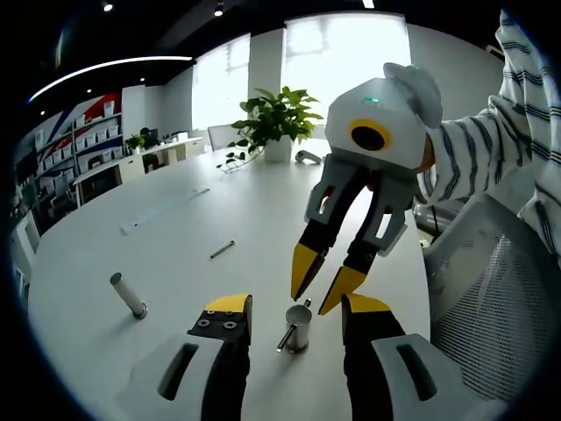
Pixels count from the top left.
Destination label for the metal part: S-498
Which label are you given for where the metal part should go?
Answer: S-498
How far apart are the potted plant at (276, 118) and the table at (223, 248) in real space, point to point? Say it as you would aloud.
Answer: two feet
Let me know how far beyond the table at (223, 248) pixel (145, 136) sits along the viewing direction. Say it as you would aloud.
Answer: seven feet
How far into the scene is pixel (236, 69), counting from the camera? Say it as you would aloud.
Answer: eight feet
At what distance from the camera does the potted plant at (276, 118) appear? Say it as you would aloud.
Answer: two feet
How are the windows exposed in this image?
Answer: Very bright and overexposed
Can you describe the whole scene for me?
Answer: A white table holds a few small metal parts, and a second gripper with yellow tips reaches in from the right, near your own gripper's fingers. A person in a striped sleeve is at the right, beside a grey mesh surface. Behind the table are a leafy potted plant, bright windows, and shelves and desks in an office-like room.
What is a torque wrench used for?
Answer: It is used to tighten a bolt or nut to a specific torque.
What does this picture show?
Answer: Two grippers with yellow-tipped fingers are close to a small metal cylinder on a white table, with a green plant and bright windows behind.
